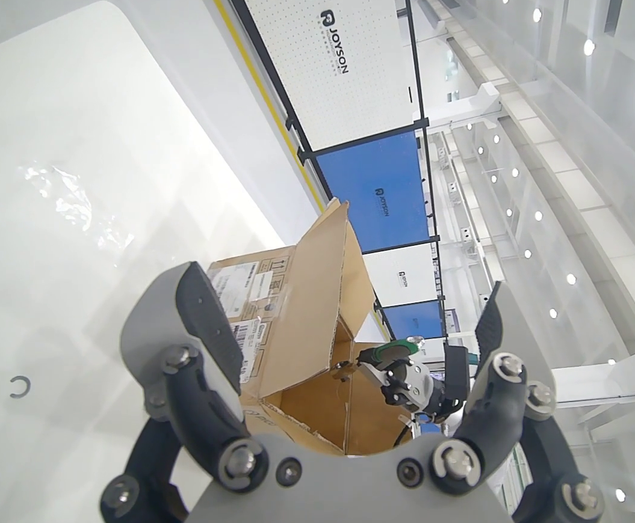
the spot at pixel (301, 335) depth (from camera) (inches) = 11.6
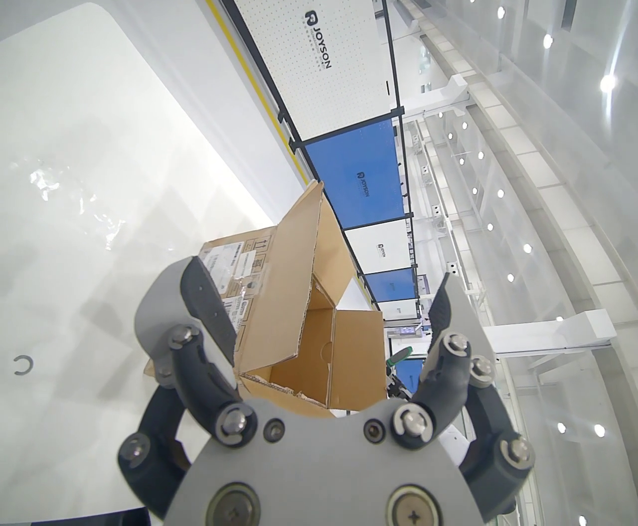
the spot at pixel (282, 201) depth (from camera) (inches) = 86.3
